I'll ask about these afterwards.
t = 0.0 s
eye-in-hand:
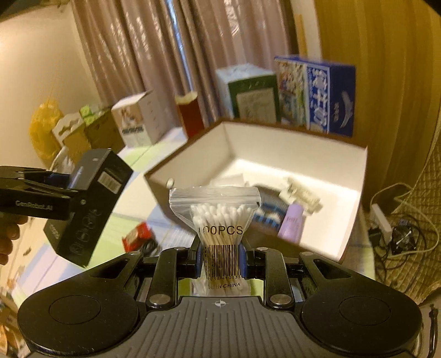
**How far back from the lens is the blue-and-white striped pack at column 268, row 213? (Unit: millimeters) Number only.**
352

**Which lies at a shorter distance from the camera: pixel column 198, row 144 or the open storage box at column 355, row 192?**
open storage box at column 355, row 192

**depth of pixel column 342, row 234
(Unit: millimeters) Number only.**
305

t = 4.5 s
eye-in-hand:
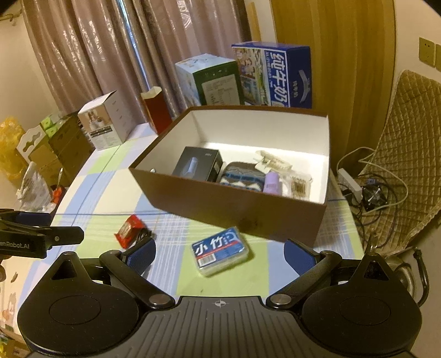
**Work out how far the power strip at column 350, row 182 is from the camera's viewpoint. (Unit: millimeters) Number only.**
654

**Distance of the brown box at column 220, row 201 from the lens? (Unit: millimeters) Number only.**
307

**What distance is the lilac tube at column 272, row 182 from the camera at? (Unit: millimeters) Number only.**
383

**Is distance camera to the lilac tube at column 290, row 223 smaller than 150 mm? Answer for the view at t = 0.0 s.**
no

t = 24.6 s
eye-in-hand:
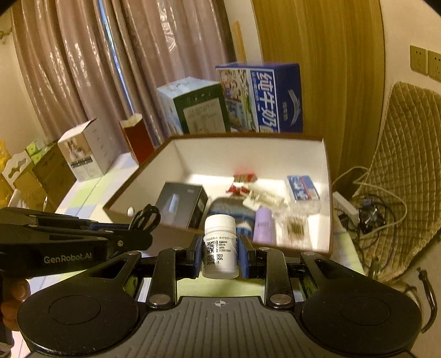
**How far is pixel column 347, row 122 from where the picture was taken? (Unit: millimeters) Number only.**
648

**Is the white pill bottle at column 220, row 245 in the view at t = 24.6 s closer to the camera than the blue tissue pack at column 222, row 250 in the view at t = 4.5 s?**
yes

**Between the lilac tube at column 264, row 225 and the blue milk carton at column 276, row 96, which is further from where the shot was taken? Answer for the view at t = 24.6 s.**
blue milk carton

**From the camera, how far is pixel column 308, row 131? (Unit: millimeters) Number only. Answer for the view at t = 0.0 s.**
360

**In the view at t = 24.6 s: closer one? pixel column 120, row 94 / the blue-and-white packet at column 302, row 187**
blue-and-white packet at column 302, row 187

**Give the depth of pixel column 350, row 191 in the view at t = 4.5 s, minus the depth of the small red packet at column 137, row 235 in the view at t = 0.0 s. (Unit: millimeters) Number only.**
272

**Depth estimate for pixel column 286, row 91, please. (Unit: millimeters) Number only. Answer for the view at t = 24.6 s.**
434

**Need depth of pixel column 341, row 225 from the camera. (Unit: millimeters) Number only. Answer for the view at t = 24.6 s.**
325

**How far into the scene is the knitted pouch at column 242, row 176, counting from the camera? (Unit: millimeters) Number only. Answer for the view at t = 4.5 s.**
415

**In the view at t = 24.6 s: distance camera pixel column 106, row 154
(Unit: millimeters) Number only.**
668

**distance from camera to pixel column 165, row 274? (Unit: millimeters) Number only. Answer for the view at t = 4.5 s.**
327

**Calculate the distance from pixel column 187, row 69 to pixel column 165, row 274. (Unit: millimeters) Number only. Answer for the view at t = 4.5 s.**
517

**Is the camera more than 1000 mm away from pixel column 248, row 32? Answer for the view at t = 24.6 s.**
no

